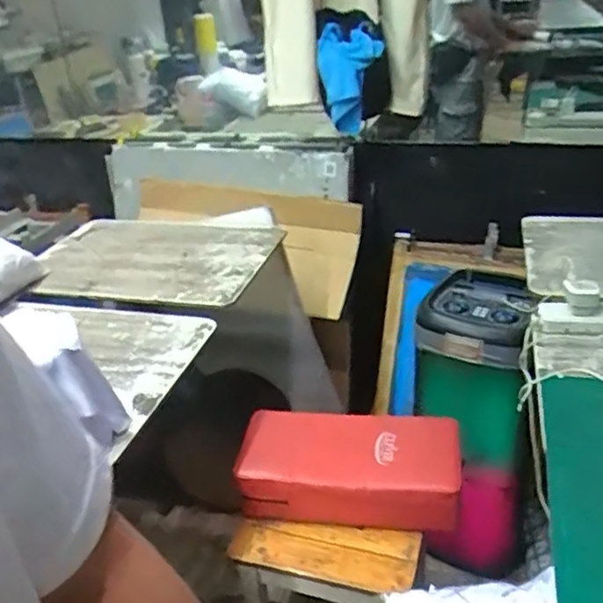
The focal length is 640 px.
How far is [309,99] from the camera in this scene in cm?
165.6

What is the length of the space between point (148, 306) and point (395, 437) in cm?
54.5

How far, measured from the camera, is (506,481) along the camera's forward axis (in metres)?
1.379

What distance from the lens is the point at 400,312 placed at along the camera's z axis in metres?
1.867

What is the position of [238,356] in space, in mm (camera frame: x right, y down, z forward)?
(-182, 159, 1840)

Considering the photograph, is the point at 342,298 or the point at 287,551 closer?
the point at 287,551

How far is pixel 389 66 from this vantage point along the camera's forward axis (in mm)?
1682

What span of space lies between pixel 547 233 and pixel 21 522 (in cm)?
138.7

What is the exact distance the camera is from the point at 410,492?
42.71 inches

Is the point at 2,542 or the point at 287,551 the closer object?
the point at 2,542

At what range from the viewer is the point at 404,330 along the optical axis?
6.114ft

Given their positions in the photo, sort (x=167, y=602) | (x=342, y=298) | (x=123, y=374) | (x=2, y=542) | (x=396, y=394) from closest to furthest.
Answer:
(x=2, y=542)
(x=167, y=602)
(x=123, y=374)
(x=342, y=298)
(x=396, y=394)

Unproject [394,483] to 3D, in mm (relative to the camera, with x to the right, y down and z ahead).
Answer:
(161, 314, 1102)

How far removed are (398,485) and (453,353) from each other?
0.332 m

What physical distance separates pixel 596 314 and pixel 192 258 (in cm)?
81.3

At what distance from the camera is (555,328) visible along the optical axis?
1088mm

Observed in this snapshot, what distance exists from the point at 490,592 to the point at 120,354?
0.701m

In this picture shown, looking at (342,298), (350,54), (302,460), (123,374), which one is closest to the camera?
(123,374)

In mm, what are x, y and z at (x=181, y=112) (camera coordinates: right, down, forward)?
(-492, -777, 2609)

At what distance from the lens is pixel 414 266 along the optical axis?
1801mm

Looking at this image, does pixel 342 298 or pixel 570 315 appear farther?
pixel 342 298

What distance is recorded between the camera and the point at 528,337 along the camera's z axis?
1.098m

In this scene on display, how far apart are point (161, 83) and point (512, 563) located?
2.265 metres
